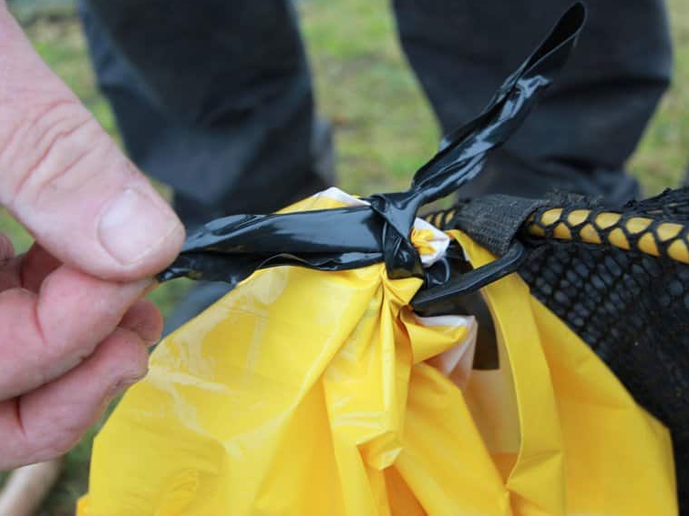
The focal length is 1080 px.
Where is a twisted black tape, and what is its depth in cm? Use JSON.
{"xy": [384, 211], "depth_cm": 24.5}
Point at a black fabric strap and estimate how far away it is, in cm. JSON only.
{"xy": [495, 219], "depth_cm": 25.1}
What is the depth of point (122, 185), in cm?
22.9
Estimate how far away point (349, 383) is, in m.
0.241
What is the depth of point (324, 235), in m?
0.241
